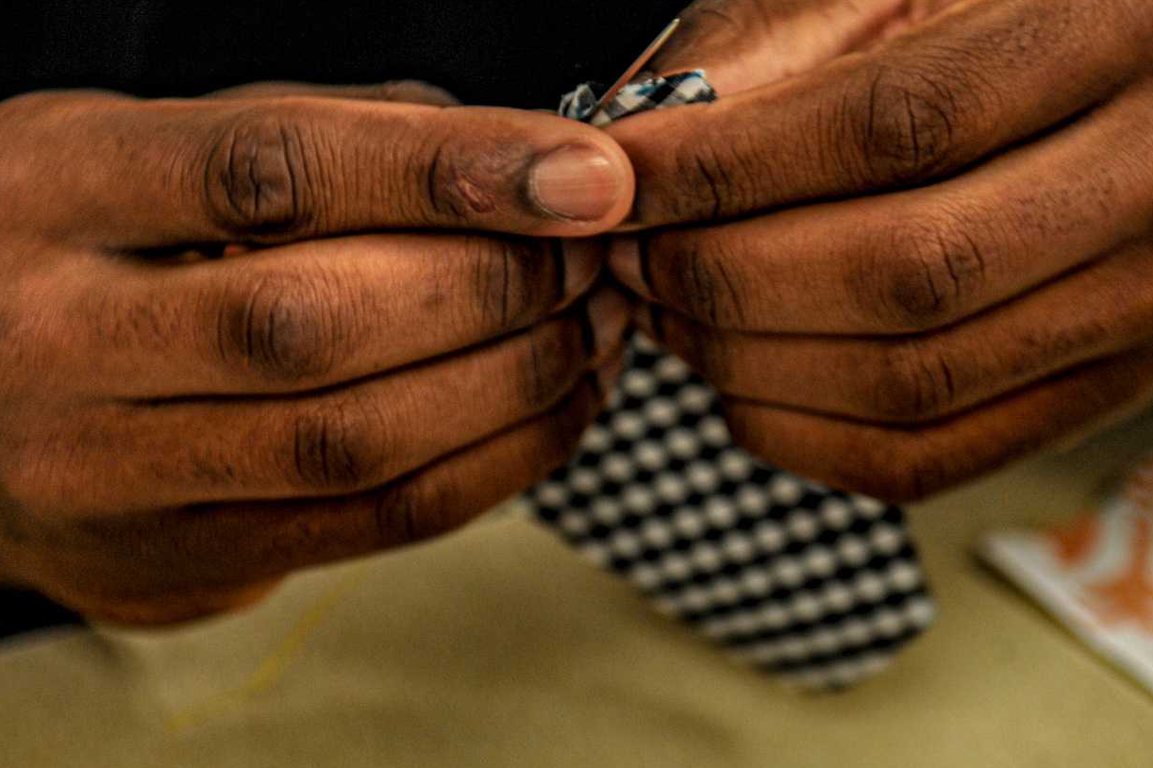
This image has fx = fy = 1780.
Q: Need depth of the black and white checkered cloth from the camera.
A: It's roughly 276 millimeters from the lens.
